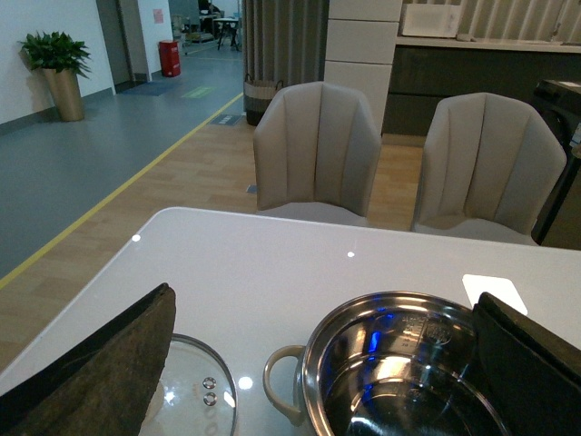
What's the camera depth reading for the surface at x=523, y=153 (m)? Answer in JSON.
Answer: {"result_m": 1.27}
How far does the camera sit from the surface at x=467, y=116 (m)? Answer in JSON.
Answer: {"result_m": 1.28}
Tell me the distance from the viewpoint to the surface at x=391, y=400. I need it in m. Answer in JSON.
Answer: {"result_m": 0.41}
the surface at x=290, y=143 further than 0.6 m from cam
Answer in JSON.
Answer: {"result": true}
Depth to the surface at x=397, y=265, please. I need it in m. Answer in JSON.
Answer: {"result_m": 0.70}
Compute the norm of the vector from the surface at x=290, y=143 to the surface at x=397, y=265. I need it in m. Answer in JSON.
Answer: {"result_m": 0.83}
